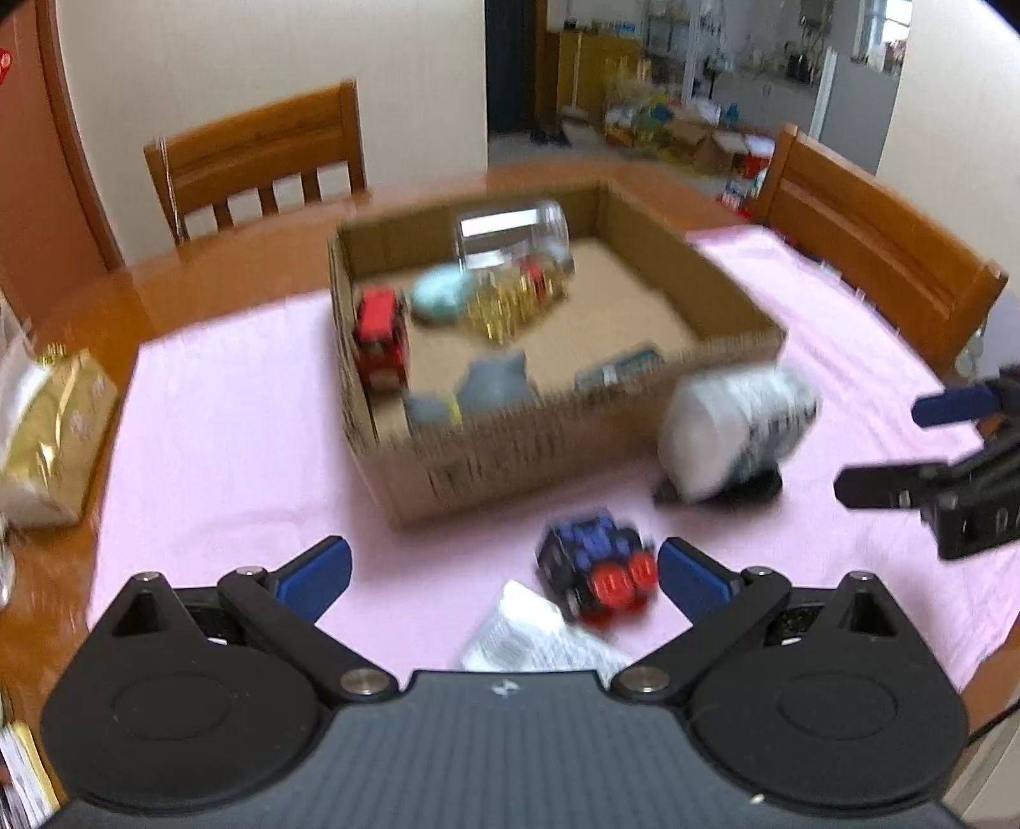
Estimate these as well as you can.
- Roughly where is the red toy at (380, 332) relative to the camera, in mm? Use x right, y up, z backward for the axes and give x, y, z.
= -70, 55, -260
